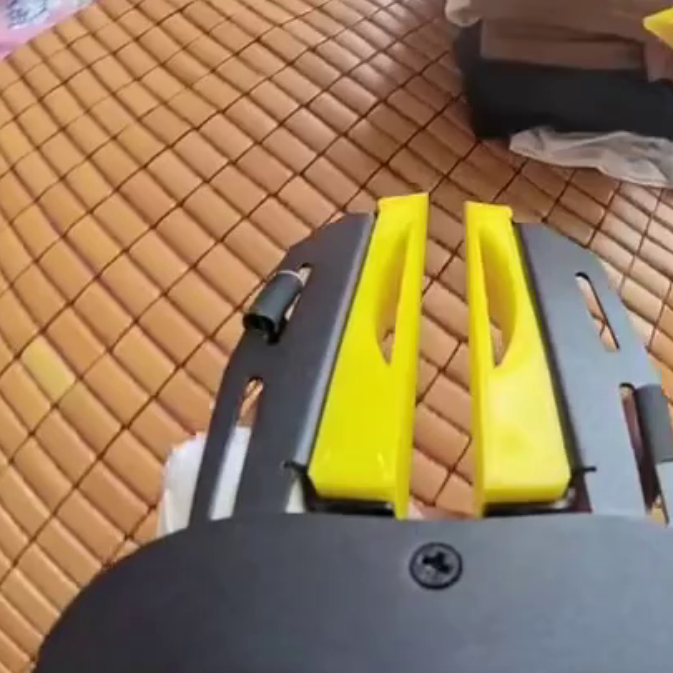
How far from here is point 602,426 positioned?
0.218 feet

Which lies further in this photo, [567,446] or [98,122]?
[98,122]

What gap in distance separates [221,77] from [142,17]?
0.365 feet

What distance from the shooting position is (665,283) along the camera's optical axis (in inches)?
12.42

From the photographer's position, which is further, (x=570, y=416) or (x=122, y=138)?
(x=122, y=138)

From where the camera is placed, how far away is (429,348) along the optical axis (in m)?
0.290

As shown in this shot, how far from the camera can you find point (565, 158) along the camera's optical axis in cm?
33.1

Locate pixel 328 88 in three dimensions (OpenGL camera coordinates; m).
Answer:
(-0.013, 0.191, -0.337)

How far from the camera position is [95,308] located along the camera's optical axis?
11.03 inches

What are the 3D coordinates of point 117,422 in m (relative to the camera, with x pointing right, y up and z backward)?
(-0.127, -0.054, -0.266)

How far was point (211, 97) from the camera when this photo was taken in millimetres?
324

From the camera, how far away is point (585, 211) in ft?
1.073

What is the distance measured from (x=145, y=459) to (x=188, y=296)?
0.098 m

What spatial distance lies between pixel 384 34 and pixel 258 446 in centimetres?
40.0

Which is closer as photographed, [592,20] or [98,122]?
[592,20]

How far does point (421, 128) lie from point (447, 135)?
22 millimetres

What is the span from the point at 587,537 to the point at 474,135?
0.348 meters

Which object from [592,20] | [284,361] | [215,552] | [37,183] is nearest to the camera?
[215,552]

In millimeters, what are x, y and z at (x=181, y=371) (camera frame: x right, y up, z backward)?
(-90, -23, -277)

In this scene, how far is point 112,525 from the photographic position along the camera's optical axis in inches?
9.88

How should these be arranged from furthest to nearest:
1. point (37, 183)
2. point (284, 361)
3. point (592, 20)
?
1. point (37, 183)
2. point (592, 20)
3. point (284, 361)

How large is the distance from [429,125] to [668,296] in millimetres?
243

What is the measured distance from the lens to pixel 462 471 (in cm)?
27.3
